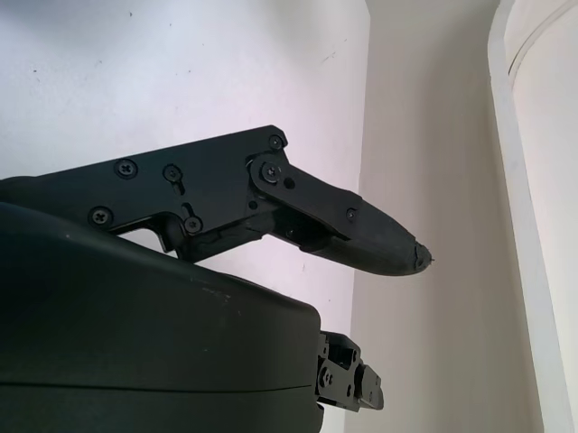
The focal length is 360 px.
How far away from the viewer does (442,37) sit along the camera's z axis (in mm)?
686

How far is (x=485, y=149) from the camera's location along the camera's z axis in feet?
1.836

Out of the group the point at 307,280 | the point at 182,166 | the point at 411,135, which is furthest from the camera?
the point at 411,135

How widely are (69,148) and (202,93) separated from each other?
0.385ft

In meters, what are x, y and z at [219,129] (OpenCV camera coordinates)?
(-0.062, -0.071, 0.286)

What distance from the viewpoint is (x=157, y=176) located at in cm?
7.4

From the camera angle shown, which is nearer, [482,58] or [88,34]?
[88,34]

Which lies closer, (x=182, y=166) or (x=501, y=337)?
(x=182, y=166)

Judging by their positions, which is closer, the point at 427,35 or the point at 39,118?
the point at 39,118

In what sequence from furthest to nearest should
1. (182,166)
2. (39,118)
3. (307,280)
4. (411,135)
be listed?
1. (411,135)
2. (307,280)
3. (39,118)
4. (182,166)

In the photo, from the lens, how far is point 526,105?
0.705 m

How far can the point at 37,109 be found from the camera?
167 millimetres

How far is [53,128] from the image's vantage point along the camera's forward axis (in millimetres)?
173

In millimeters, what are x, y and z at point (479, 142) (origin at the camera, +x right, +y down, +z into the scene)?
(295, -122, 570)

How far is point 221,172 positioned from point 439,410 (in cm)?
48.4

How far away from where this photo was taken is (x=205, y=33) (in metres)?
0.278

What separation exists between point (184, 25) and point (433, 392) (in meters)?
0.489

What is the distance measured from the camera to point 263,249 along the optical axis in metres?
0.330

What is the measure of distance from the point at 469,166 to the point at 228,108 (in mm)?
421

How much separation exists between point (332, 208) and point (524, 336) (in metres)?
0.469

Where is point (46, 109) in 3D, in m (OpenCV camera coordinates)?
(-0.121, -0.052, 0.171)

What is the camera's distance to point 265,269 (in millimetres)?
332

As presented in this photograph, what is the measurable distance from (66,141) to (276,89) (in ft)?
0.782
